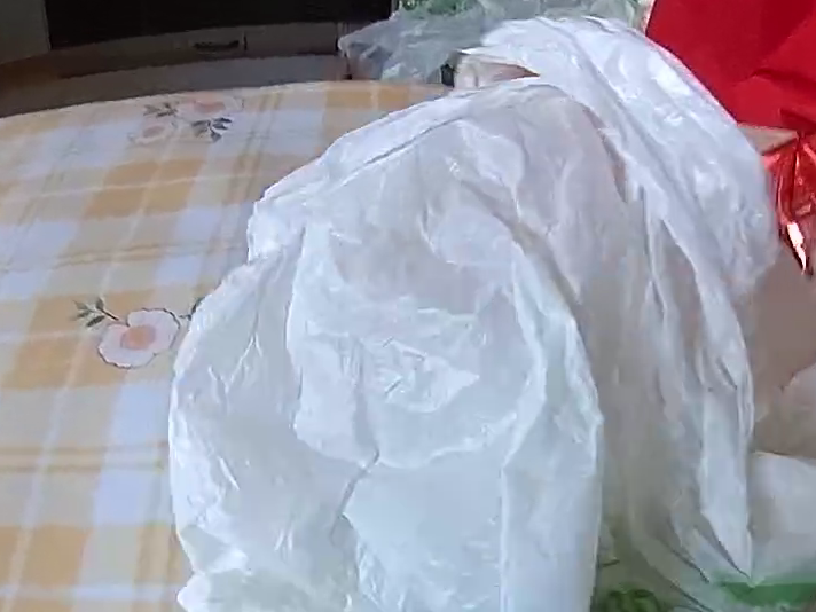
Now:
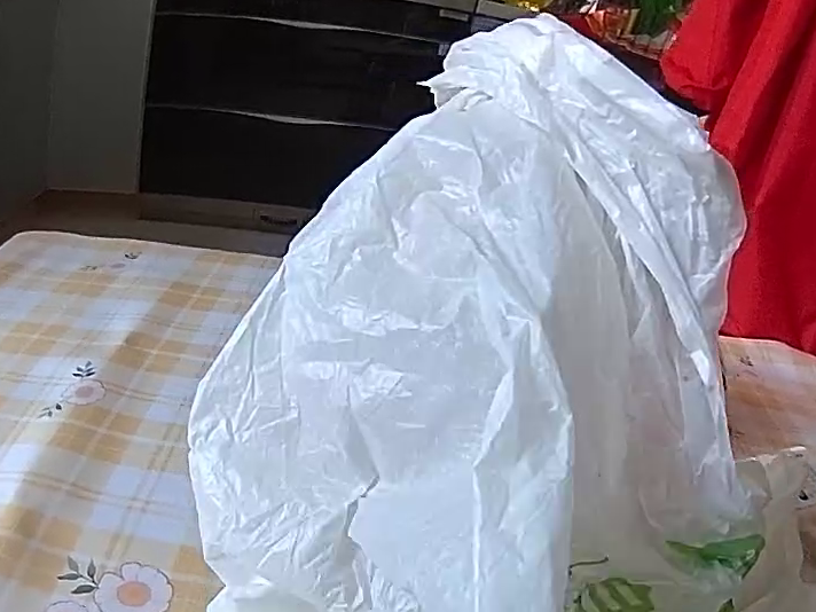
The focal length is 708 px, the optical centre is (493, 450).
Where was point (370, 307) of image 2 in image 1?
moved
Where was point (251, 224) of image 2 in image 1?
[188, 55]
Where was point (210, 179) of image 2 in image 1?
[129, 16]
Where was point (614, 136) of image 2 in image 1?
moved
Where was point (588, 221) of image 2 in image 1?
moved
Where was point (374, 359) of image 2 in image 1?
moved
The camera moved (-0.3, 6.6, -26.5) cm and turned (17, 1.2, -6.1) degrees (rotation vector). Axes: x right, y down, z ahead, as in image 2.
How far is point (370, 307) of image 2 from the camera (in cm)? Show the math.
Match in image 1: it moved, so can't triangulate
Estimated depth: about 12.3 cm
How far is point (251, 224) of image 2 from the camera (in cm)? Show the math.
Match in image 1: (188, 55)
Lens distortion: too large to triangulate
Estimated depth: about 195.3 cm
